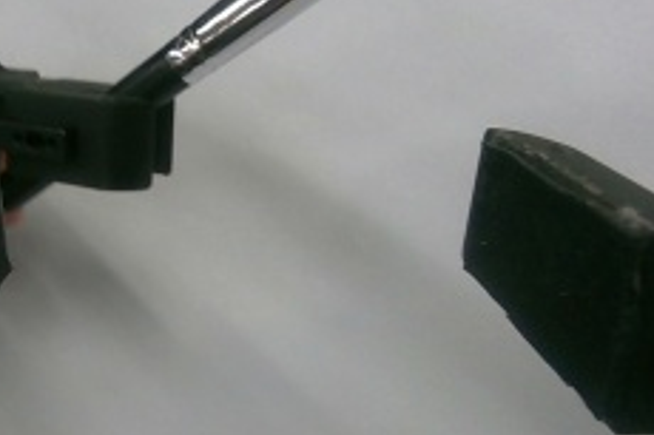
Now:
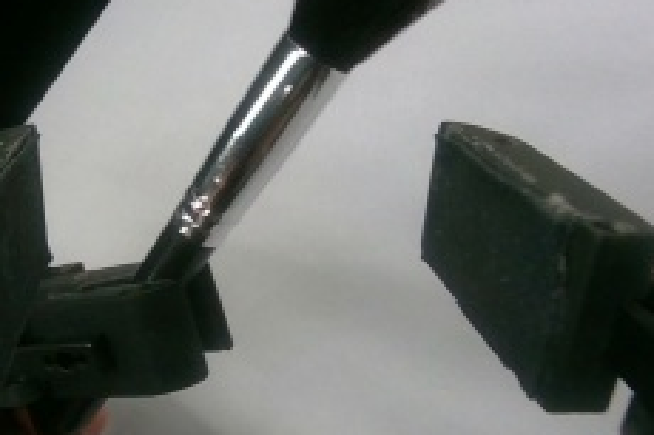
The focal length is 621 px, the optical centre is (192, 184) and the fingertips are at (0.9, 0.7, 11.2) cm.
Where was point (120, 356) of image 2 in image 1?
[83, 151]
